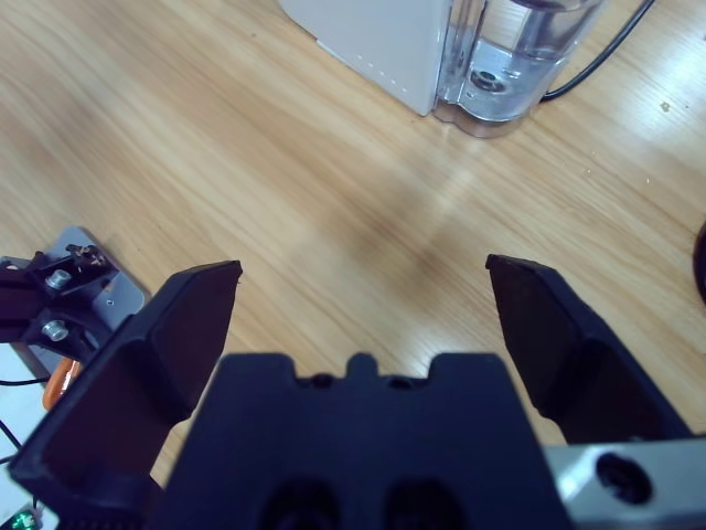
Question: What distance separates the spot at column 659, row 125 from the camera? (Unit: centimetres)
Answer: 25.7

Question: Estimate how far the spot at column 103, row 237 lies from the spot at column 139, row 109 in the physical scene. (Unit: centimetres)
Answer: 12.7

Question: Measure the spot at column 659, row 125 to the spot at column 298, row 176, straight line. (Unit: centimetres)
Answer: 29.8

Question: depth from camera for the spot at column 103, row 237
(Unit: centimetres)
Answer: 30.0

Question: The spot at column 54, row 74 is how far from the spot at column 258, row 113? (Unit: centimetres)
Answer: 24.1

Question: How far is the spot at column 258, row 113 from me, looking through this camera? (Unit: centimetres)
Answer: 29.7

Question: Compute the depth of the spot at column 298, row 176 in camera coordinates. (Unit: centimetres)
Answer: 28.6

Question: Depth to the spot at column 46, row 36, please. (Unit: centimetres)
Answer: 33.7

